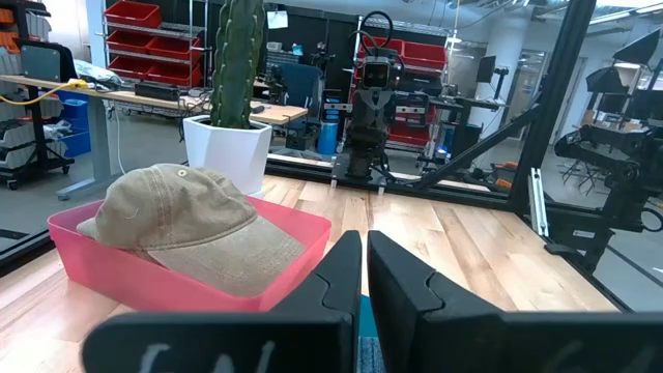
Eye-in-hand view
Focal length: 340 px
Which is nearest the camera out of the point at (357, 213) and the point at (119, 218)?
the point at (119, 218)
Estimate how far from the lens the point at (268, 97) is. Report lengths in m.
approximately 2.83 metres
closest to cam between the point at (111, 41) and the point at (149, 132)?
the point at (149, 132)
